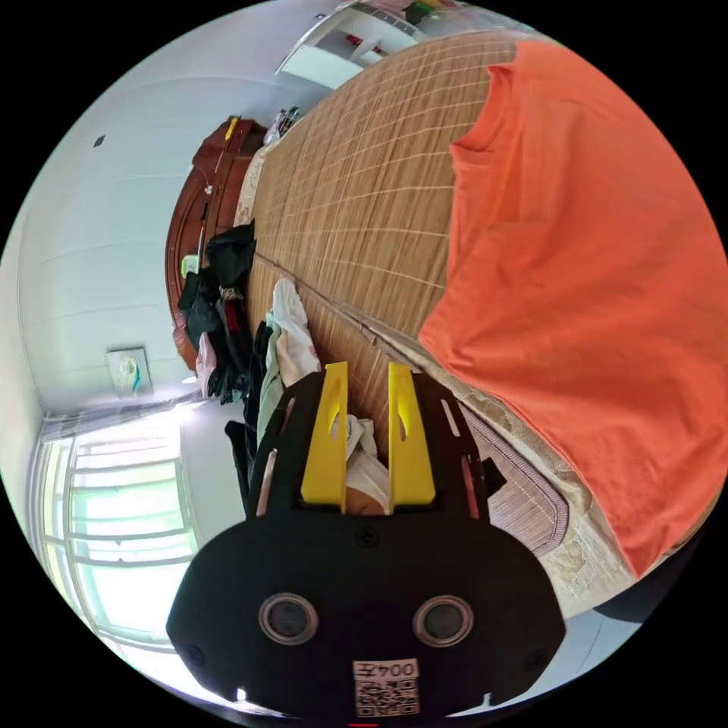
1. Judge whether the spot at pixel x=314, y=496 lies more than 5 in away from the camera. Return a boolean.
false
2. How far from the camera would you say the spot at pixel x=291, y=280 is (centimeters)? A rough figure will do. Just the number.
67
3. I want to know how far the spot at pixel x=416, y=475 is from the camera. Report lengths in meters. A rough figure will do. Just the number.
0.07
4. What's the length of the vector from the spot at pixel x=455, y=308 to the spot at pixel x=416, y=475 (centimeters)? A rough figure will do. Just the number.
23
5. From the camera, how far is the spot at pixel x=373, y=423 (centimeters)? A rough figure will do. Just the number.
41
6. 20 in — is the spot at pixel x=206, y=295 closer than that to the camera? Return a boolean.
false
